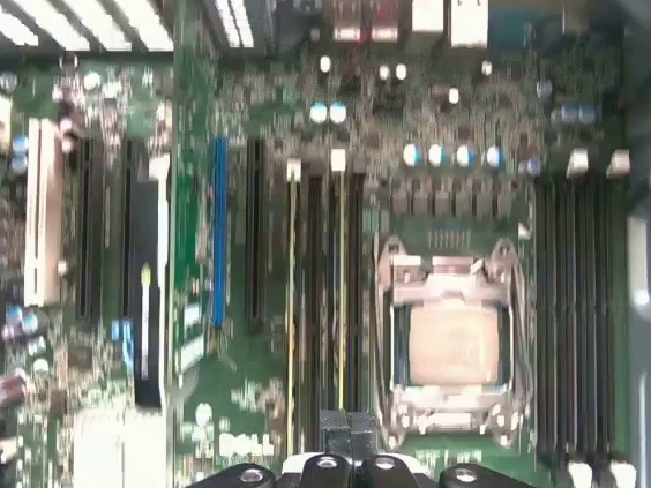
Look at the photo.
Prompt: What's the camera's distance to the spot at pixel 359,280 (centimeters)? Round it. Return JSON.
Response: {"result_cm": 22}

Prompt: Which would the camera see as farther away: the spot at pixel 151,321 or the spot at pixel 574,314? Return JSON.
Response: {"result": "spot at pixel 574,314"}

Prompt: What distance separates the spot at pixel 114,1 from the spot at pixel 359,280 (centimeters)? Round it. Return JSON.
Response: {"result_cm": 16}

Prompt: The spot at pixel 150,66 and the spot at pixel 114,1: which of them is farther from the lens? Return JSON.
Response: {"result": "spot at pixel 150,66"}

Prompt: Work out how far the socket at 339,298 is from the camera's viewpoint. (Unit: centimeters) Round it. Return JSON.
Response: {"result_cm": 22}

